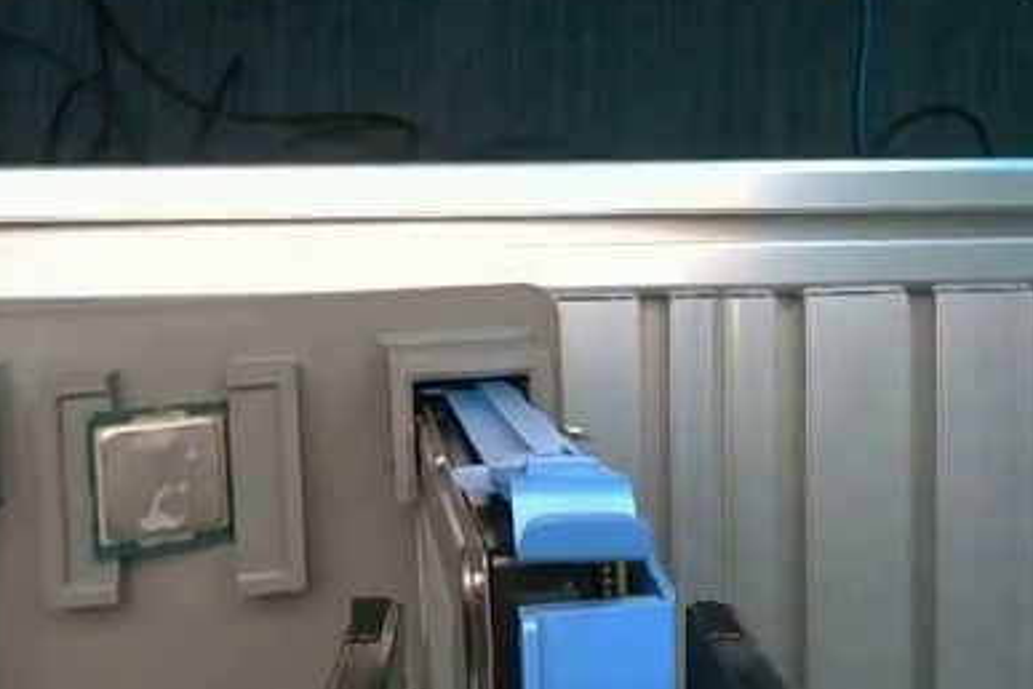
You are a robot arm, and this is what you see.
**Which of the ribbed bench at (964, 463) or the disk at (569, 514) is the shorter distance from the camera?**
the disk

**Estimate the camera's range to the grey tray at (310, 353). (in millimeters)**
280 millimeters

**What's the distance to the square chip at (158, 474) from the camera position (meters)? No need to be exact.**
0.27 meters

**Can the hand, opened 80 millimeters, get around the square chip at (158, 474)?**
yes

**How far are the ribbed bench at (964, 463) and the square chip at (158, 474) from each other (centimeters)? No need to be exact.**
23 centimeters

